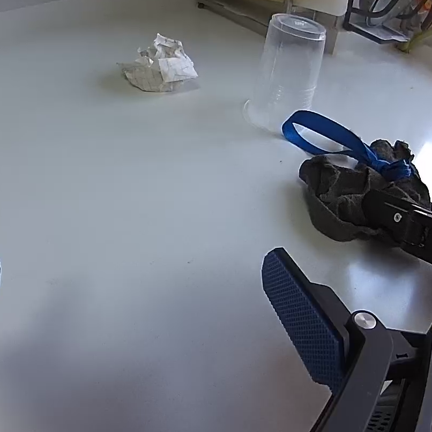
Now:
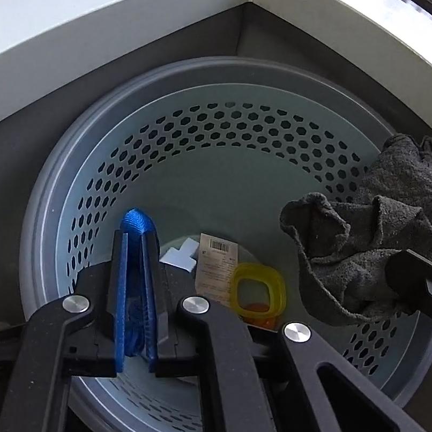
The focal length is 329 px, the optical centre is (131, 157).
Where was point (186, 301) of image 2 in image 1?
on the gripper
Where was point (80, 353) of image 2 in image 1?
on the gripper
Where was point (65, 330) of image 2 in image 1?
on the gripper
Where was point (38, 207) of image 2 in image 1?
out of view
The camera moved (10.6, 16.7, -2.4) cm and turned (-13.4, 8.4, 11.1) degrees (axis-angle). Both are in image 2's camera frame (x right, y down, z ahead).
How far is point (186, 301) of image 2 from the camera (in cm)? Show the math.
Match in image 1: it moves with the camera, so can't triangulate
Depth by eye ≈ 7.8 cm
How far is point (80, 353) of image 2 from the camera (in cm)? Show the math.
Match in image 1: it moves with the camera, so can't triangulate
Depth by eye ≈ 6.6 cm
